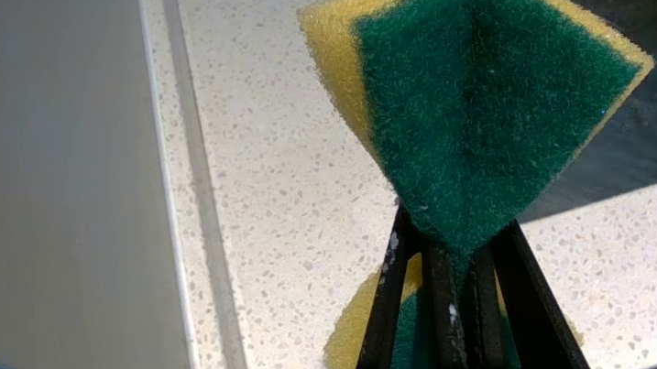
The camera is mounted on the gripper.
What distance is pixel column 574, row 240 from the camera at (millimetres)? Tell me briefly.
From the lens, pixel column 574, row 240 is about 317 millimetres away.
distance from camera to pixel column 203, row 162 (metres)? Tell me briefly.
The estimated depth of pixel column 203, row 162 from the camera is 0.369 metres.
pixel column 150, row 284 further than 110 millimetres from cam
Yep.
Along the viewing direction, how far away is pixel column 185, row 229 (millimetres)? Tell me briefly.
In camera coordinates, pixel column 185, row 229 has a depth of 309 millimetres.
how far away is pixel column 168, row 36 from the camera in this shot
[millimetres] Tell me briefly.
Along the camera's viewing axis, pixel column 168, row 36 is 406 millimetres out.
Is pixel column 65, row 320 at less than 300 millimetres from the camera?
Yep.
